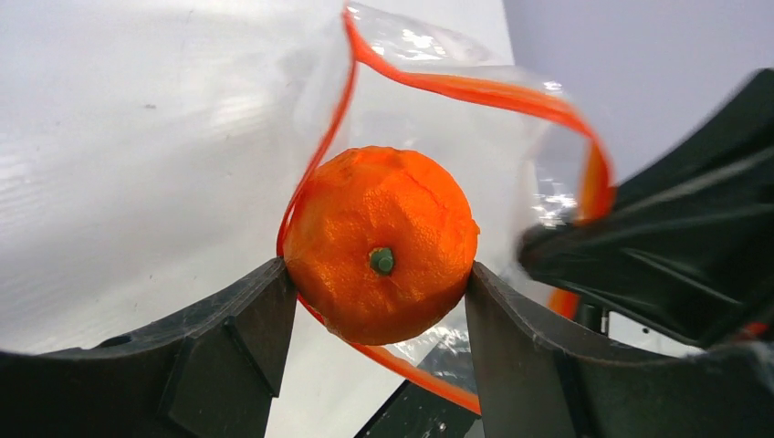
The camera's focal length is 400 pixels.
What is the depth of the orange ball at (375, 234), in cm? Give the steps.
Actual size ≈ 6.4 cm
Opposite edges: (321, 166), (441, 317)
Size in pixels = √((441 − 321)² + (317 − 166)²) = 193 px
Depth = focal length × actual size ÷ size in pixels = 400 × 6.4 ÷ 193 = 13.3 cm
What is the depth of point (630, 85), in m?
0.604
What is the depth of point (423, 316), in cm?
12.5
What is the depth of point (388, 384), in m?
0.388
